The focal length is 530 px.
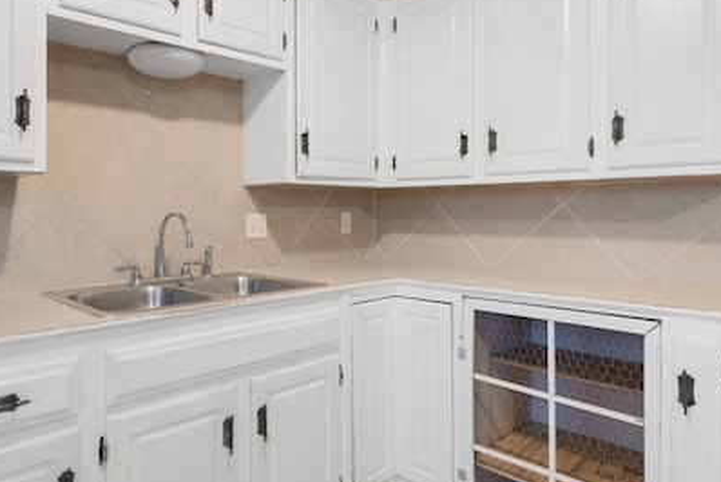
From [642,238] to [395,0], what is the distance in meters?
1.48

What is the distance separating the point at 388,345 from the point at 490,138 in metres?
0.94

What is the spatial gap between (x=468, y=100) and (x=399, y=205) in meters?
0.84

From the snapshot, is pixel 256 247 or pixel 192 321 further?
pixel 256 247

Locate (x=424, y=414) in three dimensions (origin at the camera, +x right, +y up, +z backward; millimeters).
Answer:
(237, -657, -2136)

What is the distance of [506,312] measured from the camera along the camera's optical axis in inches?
75.3

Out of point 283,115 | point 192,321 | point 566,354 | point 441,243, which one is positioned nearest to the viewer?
point 192,321

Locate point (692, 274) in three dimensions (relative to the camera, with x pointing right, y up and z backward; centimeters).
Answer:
(121, -11, -210)

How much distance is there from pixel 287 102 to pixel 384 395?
125 centimetres

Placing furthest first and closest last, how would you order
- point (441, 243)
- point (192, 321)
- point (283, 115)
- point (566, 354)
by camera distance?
1. point (441, 243)
2. point (283, 115)
3. point (566, 354)
4. point (192, 321)

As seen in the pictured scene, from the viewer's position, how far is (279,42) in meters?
2.08

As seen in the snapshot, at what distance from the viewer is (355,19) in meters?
2.39

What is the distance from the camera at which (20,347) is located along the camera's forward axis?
118 centimetres

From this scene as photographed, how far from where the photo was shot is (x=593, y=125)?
199 cm

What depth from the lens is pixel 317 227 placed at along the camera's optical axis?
2734 millimetres

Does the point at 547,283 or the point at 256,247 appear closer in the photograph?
the point at 547,283

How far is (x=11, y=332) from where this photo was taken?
118 centimetres

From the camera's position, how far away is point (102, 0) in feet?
5.02

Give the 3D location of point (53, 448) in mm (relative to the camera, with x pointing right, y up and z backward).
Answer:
(-738, -496, -1252)

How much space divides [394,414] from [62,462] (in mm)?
1270

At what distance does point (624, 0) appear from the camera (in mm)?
1890

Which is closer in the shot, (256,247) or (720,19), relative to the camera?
(720,19)

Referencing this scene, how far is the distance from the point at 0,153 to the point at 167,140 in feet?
2.45
